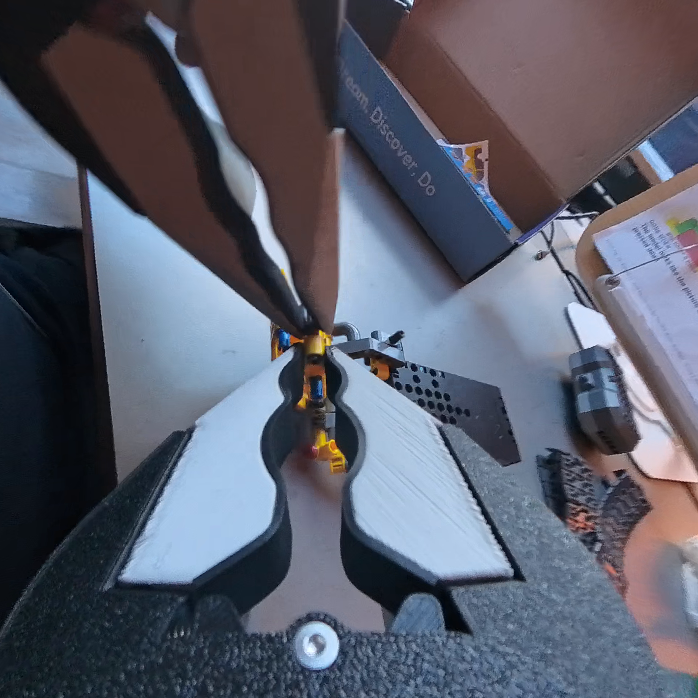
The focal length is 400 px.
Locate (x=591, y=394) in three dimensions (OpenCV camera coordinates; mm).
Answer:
(216, 45, 376)

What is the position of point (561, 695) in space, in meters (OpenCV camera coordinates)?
(0.025, 0.042, 0.045)

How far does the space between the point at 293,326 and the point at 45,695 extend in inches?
4.48

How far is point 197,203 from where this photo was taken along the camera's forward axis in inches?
4.58

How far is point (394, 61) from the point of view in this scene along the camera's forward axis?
1.901 ft

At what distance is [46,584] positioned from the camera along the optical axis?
55 mm

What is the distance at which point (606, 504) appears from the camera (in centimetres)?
33.5

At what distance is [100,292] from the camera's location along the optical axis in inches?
7.10

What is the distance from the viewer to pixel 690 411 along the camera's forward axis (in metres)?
0.366

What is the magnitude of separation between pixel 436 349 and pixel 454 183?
6.07 inches

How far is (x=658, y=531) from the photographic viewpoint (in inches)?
15.05

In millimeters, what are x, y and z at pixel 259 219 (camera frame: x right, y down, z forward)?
(-61, -83, 268)

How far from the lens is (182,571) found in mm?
58

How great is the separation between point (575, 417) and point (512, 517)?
1.240ft

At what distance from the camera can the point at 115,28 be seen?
0.099 meters
